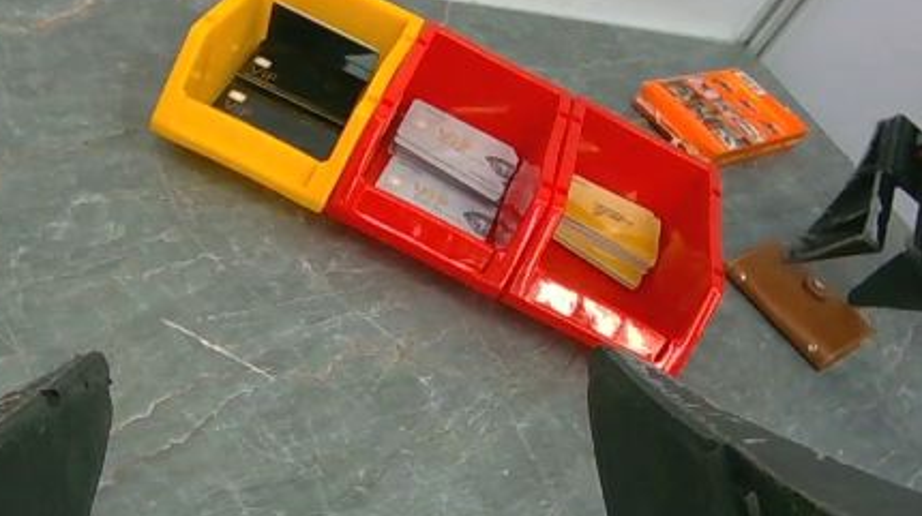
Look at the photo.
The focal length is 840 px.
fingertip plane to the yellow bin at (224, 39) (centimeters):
38.3
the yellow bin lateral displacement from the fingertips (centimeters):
left 8.4
